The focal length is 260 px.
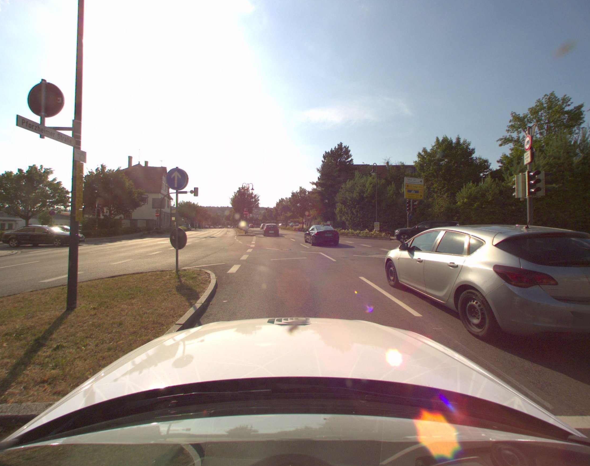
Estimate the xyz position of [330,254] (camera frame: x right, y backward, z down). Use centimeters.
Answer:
(163, -1235, 98)

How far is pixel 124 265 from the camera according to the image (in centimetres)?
949

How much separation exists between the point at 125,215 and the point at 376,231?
133 ft

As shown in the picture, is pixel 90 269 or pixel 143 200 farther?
pixel 143 200

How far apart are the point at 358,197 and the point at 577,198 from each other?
626 inches

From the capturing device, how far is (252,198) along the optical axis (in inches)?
1691

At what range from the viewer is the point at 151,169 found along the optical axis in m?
46.0

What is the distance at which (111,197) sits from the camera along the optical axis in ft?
101

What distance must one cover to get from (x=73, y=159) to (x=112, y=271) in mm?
5203

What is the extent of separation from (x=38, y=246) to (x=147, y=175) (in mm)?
28695

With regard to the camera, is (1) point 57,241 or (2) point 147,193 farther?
(2) point 147,193

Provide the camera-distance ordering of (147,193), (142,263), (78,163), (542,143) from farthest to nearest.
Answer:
(147,193)
(542,143)
(142,263)
(78,163)

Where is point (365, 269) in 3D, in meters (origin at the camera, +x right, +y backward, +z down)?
(2.23, -8.50, 1.14)

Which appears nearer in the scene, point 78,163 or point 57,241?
point 78,163

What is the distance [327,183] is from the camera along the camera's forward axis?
41240mm

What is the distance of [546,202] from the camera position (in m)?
17.4

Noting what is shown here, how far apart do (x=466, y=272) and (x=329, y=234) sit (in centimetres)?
1301

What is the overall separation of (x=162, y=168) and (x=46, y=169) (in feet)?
63.9

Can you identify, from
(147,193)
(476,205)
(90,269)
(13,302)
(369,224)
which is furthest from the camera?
(147,193)

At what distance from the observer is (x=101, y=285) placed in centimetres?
582

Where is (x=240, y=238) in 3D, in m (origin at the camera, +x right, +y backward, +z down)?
(-5.51, -25.97, 0.52)

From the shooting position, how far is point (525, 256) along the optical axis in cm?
303

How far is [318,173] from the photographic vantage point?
42260 mm
